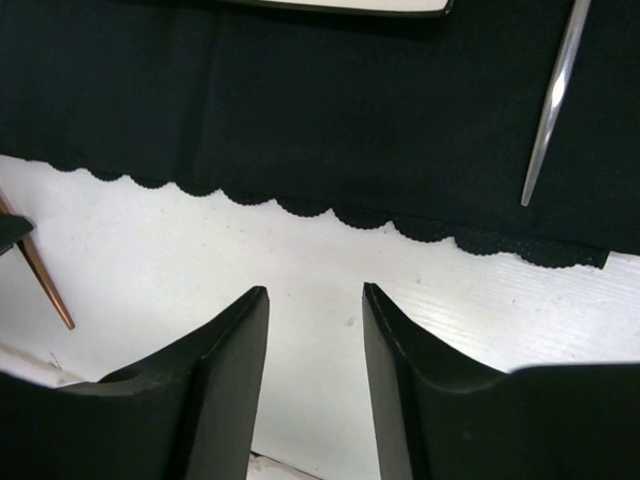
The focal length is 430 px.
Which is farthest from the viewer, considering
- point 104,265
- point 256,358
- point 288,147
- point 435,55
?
point 104,265

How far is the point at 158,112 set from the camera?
272 mm

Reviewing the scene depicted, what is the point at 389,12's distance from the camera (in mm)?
201

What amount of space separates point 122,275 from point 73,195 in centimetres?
6.9

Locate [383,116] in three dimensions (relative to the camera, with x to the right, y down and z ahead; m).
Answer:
(0.034, -0.066, 0.225)

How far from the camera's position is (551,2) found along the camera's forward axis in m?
0.192

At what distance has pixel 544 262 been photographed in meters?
0.207

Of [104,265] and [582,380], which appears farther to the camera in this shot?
[104,265]

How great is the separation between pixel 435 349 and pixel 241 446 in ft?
0.172

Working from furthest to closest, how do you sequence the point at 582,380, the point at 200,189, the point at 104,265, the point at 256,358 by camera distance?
the point at 104,265 → the point at 200,189 → the point at 256,358 → the point at 582,380

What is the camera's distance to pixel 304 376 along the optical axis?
0.275 metres

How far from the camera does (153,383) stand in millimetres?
68

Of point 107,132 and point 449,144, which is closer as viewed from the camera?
point 449,144

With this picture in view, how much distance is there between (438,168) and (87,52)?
24.3 cm

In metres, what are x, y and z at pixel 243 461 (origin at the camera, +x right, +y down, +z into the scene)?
(-0.019, 0.055, 0.104)

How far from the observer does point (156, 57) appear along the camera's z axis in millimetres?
267

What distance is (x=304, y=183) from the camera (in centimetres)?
24.7

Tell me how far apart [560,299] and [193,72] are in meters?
0.247

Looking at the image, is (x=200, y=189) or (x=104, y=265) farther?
(x=104, y=265)

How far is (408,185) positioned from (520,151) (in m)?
0.057

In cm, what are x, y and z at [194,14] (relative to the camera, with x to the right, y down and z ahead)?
(-7.5, -13.5, 25.3)

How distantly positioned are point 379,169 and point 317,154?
0.037 m

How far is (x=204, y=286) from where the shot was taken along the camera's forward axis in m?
0.288
